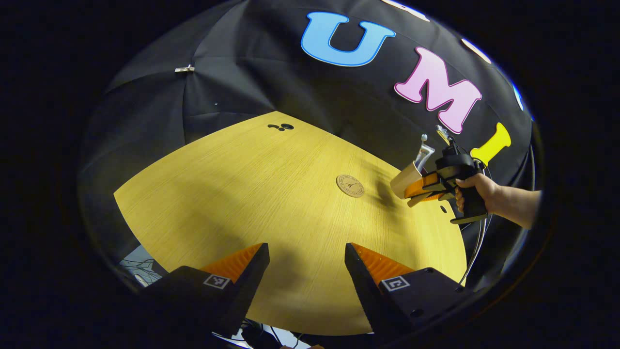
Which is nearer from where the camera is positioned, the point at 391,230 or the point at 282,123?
the point at 391,230

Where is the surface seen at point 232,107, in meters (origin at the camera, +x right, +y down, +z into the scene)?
(-0.368, -0.384, 0.603)

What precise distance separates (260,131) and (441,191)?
0.594 m

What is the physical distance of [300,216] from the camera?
0.957 feet

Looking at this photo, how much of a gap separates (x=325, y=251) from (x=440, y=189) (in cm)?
30.7

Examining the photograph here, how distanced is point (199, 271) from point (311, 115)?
28.31 inches

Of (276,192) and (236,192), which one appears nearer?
(236,192)

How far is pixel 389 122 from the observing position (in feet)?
1.756

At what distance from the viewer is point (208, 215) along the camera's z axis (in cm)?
21.5

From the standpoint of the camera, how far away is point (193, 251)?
15.6cm

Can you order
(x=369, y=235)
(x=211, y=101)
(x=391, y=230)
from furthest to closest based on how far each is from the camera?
(x=211, y=101), (x=391, y=230), (x=369, y=235)

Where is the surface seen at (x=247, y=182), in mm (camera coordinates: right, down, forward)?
(-132, 10, 308)

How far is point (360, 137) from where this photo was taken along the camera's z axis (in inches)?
25.71

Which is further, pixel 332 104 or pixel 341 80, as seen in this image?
pixel 332 104

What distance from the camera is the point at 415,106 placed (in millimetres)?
430

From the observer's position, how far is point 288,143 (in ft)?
1.643

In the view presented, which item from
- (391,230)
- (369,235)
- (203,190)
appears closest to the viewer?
(203,190)

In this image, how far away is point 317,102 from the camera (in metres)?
0.597

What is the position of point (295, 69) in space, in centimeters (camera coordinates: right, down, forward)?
(-5.9, -51.5, 49.2)

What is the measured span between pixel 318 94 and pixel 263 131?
0.297m

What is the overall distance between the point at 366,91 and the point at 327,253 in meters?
0.603

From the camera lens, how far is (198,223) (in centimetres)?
19.7

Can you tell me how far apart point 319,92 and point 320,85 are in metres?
0.038
